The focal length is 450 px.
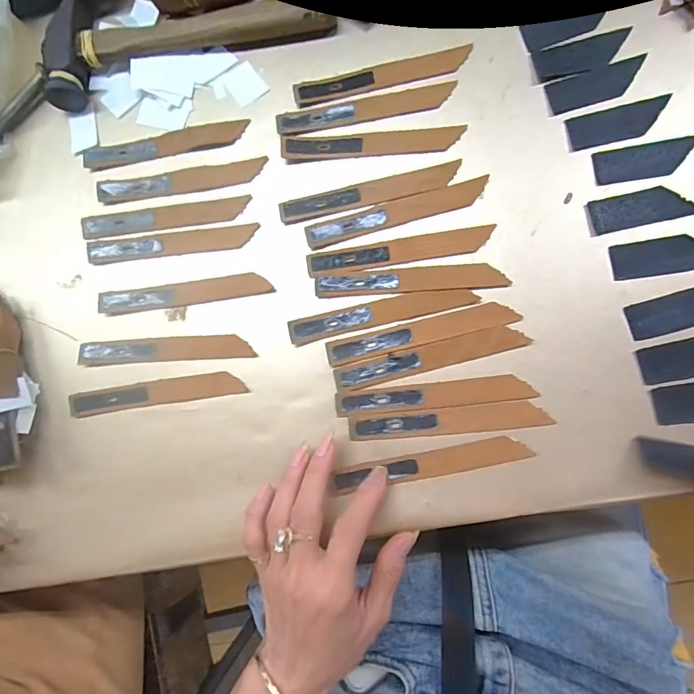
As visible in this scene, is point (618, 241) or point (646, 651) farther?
point (646, 651)

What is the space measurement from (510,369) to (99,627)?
1.481ft

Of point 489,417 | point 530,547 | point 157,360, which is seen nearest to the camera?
point 489,417

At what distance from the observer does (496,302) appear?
11.63 inches

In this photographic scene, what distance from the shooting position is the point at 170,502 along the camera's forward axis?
12.13 inches

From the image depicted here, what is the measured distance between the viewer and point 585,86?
11.91 inches

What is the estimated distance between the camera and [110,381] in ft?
1.044

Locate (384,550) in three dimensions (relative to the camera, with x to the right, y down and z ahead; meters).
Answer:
(0.023, 0.126, 0.280)

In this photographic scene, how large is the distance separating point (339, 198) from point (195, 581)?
563 mm

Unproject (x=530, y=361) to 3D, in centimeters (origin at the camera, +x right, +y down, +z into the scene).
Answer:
(11.8, 0.9, 29.0)

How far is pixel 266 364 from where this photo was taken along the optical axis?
1.021ft

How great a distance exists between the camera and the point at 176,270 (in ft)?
1.059

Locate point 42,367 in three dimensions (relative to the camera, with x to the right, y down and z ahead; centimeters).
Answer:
(-21.9, 1.5, 32.7)

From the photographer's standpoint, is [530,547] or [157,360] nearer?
[157,360]

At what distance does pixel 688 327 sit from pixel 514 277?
10.9 cm

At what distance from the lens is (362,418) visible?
0.296m

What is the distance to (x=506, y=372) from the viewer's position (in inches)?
11.45

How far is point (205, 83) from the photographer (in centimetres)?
33.3

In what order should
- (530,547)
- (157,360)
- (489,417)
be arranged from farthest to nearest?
(530,547)
(157,360)
(489,417)

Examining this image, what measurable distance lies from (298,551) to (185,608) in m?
0.453

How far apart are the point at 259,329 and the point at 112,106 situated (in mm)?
205

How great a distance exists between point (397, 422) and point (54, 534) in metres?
0.252

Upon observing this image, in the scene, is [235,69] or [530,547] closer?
[235,69]
